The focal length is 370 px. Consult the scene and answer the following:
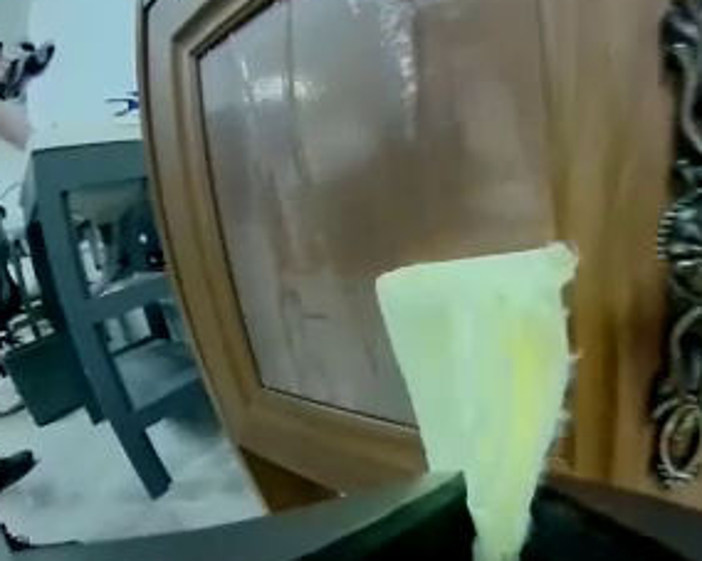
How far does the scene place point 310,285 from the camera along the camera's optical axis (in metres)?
0.156

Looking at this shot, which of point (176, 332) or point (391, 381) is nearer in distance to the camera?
point (391, 381)

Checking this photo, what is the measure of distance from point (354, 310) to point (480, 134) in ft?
0.255

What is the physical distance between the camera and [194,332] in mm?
244

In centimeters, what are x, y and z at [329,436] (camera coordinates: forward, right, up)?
(17.5, -1.3, -7.2)

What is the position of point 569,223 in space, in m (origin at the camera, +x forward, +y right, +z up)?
(0.077, 0.050, 0.014)

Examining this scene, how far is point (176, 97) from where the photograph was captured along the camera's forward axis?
0.194 meters

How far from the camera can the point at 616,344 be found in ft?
0.240

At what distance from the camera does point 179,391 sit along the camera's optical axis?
0.918 m

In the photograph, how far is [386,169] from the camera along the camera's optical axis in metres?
0.115

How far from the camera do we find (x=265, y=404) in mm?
209

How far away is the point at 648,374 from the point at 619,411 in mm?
14

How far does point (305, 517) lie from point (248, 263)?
12.9 cm

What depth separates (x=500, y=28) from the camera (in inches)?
3.04

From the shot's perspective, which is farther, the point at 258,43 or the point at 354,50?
the point at 258,43

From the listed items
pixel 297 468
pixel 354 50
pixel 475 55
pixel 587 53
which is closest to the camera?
pixel 587 53

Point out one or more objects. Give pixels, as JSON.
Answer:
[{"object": "cloth", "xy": [485, 366]}, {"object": "dark table", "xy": [107, 265]}]

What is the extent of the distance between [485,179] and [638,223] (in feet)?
0.134
